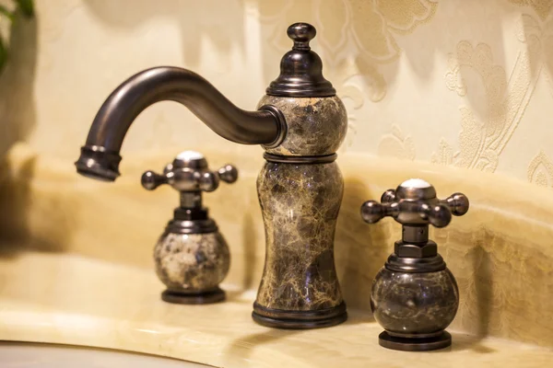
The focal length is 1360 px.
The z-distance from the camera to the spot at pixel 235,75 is 38.1 in.
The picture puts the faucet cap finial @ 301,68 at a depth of 32.9 in.
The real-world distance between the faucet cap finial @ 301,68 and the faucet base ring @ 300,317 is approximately 6.1 in.
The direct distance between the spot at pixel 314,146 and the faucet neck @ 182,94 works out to 4.1 in.
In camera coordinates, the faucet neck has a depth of 30.3 in.
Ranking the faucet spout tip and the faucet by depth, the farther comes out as the faucet.
